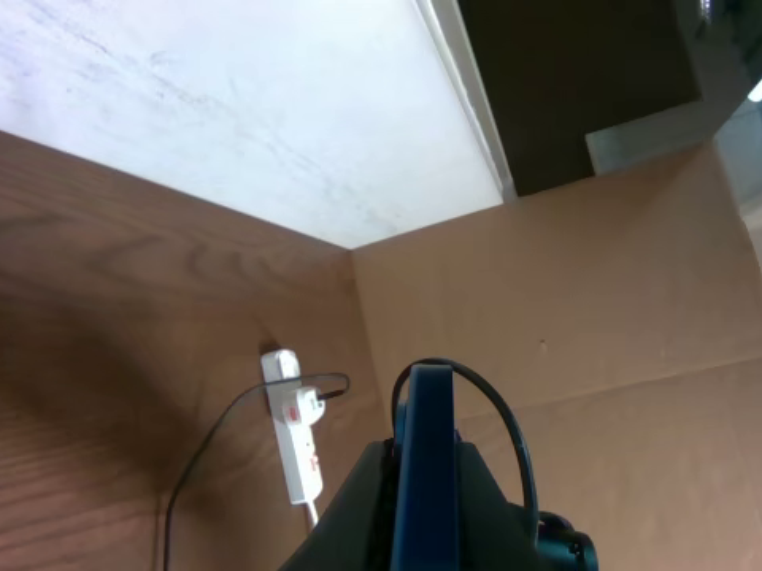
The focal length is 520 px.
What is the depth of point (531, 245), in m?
1.03
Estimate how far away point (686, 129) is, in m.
0.98
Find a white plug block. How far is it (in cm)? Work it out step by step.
Pixel: (280, 364)
Edge pixels: (284, 349), (316, 496)
Size in pixels = √((316 - 284)² + (496 - 349)²) = 150 px
Physical size ≈ 20.8 cm
Depth = focal length · physical size / size in pixels = 520 · 20.8 / 150 = 72.1 cm
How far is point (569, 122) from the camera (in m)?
1.00
